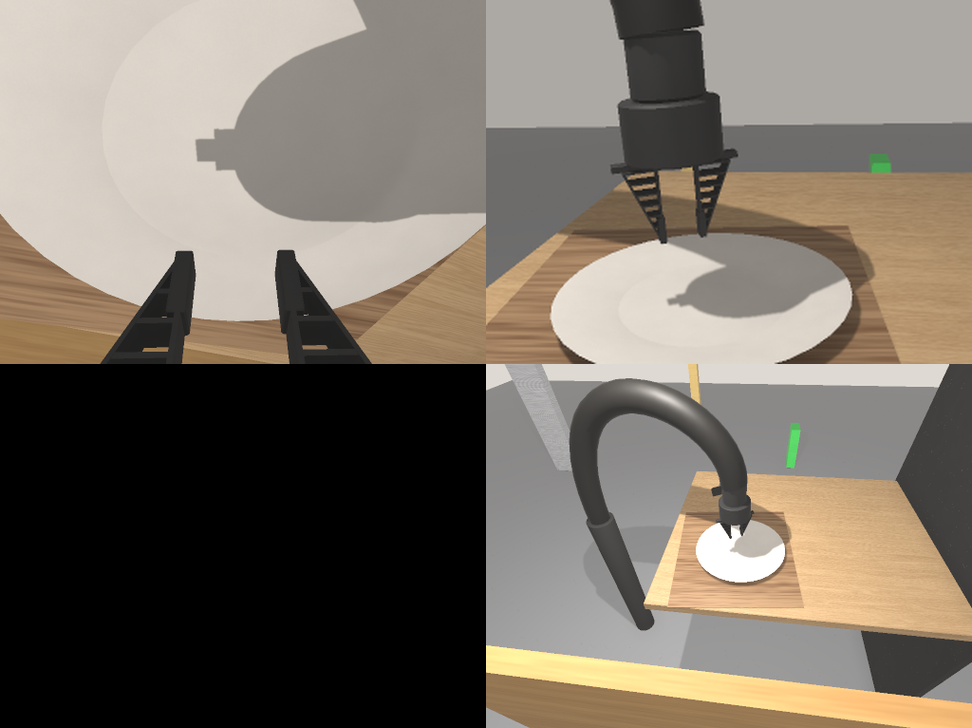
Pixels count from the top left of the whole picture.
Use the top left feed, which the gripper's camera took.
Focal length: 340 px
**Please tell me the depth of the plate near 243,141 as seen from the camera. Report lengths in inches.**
Roughly 6.5 inches.

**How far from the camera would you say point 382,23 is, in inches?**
Roughly 5.3 inches.

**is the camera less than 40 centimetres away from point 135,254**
Yes.

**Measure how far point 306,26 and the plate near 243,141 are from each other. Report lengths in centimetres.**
Roughly 5.8 centimetres.

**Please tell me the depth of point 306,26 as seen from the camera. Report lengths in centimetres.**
Roughly 13.3 centimetres.

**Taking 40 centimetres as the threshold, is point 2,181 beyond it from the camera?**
No.

